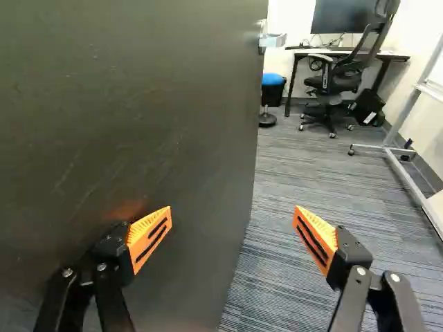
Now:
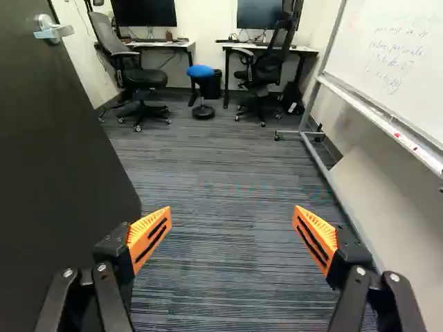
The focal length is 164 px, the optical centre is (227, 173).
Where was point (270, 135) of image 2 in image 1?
[343, 148]
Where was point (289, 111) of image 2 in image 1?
[365, 121]
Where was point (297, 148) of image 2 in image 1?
[380, 166]
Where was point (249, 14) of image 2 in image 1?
[327, 18]
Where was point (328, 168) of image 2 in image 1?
[426, 196]
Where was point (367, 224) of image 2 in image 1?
out of view
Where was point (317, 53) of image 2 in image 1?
[408, 58]
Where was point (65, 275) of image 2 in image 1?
on the gripper
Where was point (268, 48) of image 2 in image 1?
[352, 53]
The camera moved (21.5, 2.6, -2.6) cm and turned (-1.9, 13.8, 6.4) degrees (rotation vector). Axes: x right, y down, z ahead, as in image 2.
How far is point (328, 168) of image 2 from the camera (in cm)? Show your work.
Same point in image 1: (426, 196)
Lens distortion: too large to triangulate
Depth ≈ 157.2 cm
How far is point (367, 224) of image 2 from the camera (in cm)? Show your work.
Same point in image 1: out of view, so can't triangulate
Depth ≈ 101.0 cm
